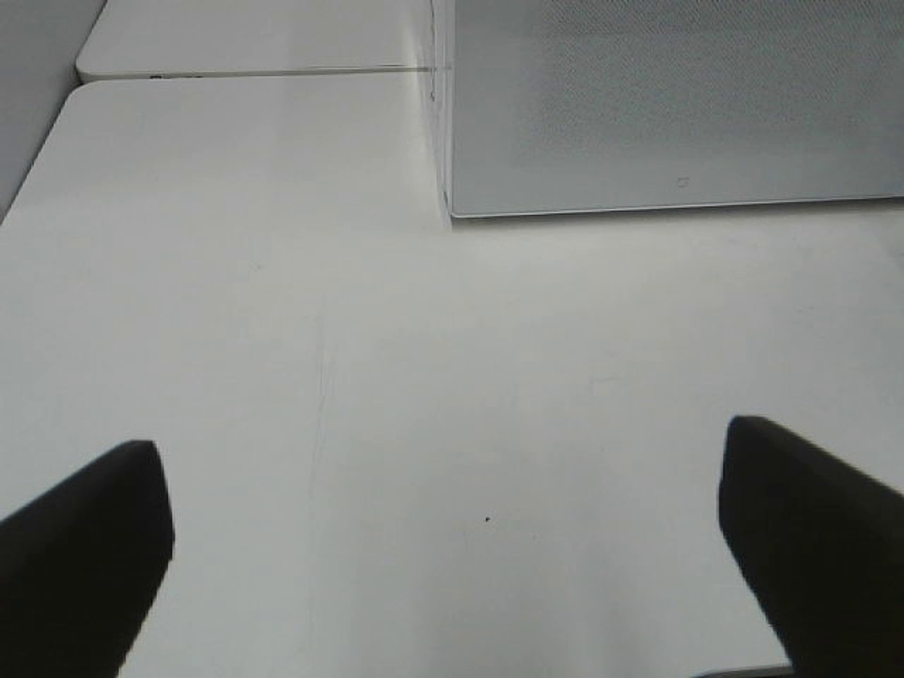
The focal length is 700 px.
Would the hand remain short of the white microwave at (575,105) following a 0.2 m forward move along its axis? Yes.
in gripper-cam coordinates, is the white microwave at (575,105) an up move or a down move? Up.
Left or right of the claw is the white microwave at (575,105)? Right.
